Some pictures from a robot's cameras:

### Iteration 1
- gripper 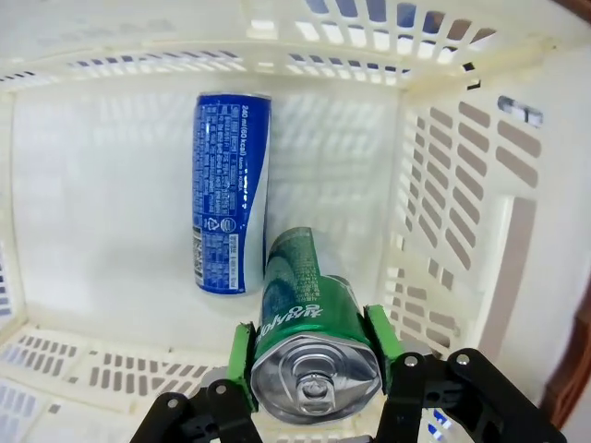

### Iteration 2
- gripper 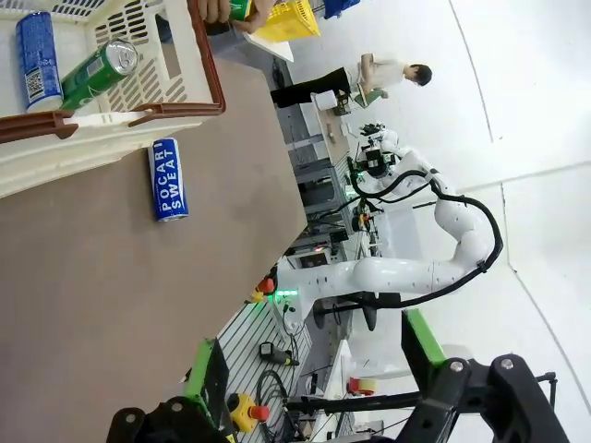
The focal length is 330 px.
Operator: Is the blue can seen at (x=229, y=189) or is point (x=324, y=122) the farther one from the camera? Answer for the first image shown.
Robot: point (x=324, y=122)
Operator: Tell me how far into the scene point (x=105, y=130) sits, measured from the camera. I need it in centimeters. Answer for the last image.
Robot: 23.2 centimeters
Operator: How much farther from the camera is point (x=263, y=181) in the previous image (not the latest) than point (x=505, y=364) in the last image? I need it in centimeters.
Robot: 12.2 centimeters
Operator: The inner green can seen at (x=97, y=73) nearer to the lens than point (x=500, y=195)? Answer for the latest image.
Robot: yes
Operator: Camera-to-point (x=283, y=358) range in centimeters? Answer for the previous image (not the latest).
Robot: 10.5 centimeters
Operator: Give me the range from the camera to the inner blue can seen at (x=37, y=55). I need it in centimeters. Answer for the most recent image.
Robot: 26.8 centimeters
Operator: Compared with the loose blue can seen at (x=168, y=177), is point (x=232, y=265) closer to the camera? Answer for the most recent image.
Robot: no
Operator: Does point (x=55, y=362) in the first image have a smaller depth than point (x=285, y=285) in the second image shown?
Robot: yes
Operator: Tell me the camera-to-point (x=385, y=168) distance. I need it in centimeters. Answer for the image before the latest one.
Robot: 24.9 centimeters
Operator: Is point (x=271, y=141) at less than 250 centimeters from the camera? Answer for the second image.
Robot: yes
